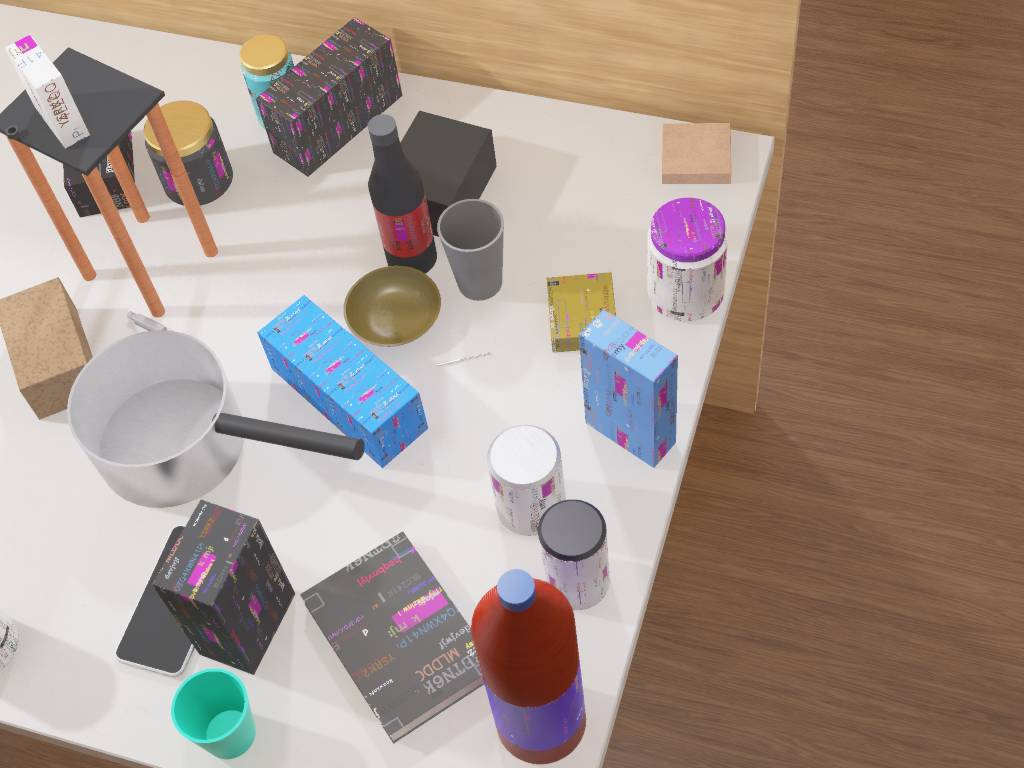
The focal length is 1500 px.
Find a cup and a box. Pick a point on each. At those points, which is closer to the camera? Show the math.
Cup: pixel (214, 713), depth: about 147.5 cm
Box: pixel (576, 306), depth: about 167.8 cm
Depths: 147.5 < 167.8
Closer to the camera: cup
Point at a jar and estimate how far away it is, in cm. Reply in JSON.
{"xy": [193, 151], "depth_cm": 176.0}
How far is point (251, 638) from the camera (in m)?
1.469
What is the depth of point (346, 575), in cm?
152.7
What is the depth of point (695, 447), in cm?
236.3
